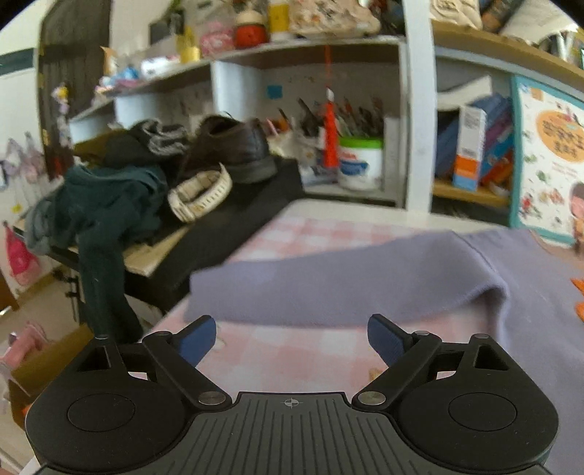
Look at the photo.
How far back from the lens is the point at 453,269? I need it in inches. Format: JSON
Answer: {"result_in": 9.0}
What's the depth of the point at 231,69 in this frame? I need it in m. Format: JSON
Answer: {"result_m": 0.524}
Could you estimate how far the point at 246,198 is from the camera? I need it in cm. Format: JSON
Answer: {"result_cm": 35.7}
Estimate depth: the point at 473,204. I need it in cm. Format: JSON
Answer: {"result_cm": 42.6}
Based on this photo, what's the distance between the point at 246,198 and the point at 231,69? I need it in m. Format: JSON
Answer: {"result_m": 0.402}
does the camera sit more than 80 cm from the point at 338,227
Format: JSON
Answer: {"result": false}
